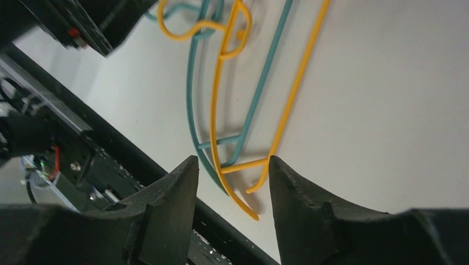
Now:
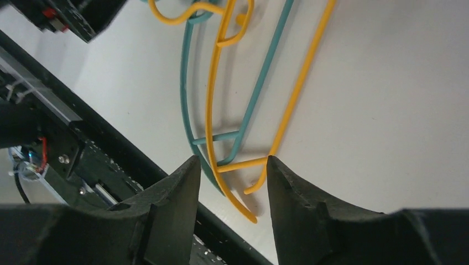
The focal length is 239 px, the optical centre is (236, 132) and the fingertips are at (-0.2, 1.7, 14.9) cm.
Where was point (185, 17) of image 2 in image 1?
[190, 34]
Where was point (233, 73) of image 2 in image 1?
[234, 82]
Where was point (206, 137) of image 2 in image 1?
[210, 140]
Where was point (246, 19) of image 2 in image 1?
[245, 34]
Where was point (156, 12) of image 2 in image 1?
[164, 30]
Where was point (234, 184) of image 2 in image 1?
[236, 184]
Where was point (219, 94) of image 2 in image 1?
[222, 101]
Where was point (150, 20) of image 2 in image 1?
[158, 37]
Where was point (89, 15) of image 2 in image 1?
[108, 33]
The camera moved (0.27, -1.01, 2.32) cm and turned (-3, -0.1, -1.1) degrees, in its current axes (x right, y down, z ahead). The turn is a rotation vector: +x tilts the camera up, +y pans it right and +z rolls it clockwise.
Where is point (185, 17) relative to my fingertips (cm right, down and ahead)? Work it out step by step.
Same point in image 1: (190, 34)
Lens distortion: small
Without the rotation = (190, 34) rotated by (3, 0.1, 1.1) degrees = (191, 18)
Disparity in x = 191 - 185 = 6 px, too small to triangulate
Depth ≈ 24.6 cm
Right of the camera ≈ -5.3 cm
Down from the camera ≈ -12.0 cm
From the fingertips = (right, down, depth) - fingertips = (-5.3, -12.0, 24.6) - (-0.2, 1.7, 14.9) = (-5.1, -13.7, 9.7) cm
Between the fingers? no
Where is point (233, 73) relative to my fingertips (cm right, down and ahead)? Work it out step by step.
Same point in image 1: (234, 82)
Lens distortion: small
Without the rotation = (234, 82) rotated by (3, 0.1, 1.1) degrees = (235, 69)
Disparity in y = 69 - 73 = -4 px, too small to triangulate
Depth ≈ 25.6 cm
Right of the camera = (x - centre x) · depth / focal length = (233 - 236) · 25.6 / 239 = -0.3 cm
Down from the camera = (y - centre y) · depth / focal length = (73 - 132) · 25.6 / 239 = -6.3 cm
From the fingertips = (right, down, depth) - fingertips = (-0.3, -6.3, 25.6) - (-0.2, 1.7, 14.9) = (-0.1, -8.0, 10.7) cm
Between the fingers? no
